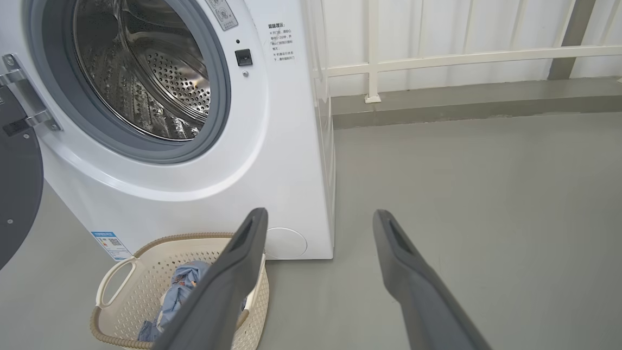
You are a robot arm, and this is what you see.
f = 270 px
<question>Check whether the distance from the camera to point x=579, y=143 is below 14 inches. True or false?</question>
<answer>false</answer>
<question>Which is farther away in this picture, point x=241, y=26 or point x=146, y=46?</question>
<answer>point x=146, y=46</answer>
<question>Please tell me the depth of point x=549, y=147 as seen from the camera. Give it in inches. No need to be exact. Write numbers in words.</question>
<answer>thirty-three inches</answer>
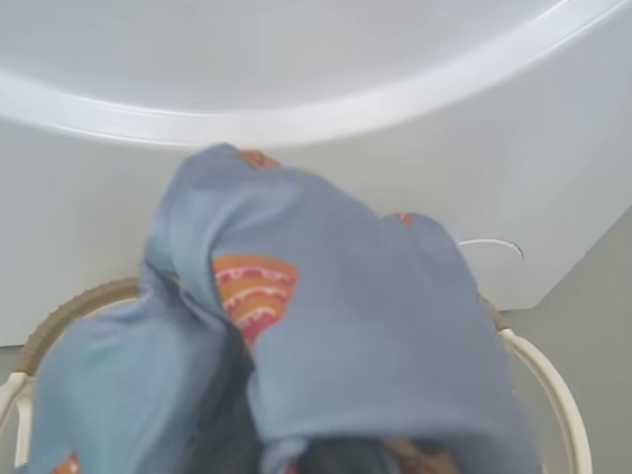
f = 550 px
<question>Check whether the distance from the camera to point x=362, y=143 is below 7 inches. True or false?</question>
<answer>false</answer>
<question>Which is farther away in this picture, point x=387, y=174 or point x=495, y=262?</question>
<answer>point x=495, y=262</answer>
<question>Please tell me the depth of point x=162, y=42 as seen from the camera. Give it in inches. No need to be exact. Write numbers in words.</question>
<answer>nine inches</answer>
